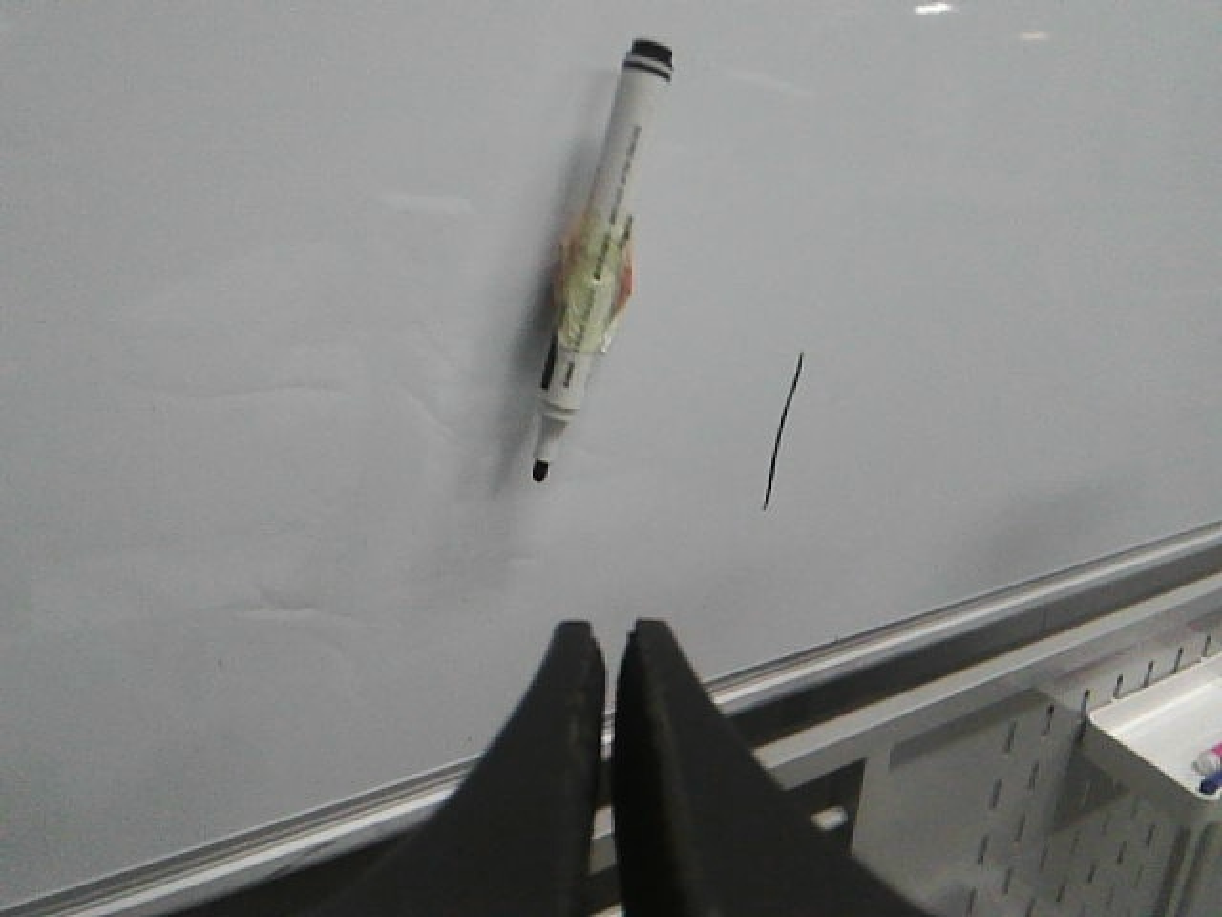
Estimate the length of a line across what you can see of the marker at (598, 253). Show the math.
Actual span ≈ 12.5 cm
Edges: (563, 431), (642, 40)
Apparent span = √((642 - 563)² + (431 - 40)²) = 399 px
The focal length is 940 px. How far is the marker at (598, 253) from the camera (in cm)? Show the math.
Distance = focal length · actual span / apparent span = 940 · 12.5 / 399 = 29.4 cm
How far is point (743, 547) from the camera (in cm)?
38.9
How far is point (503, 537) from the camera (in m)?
0.321
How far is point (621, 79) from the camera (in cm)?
28.0
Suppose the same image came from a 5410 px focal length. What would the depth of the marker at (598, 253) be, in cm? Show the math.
Distance = focal length · actual span / apparent span = 5410 · 12.5 / 399 = 169.5 cm
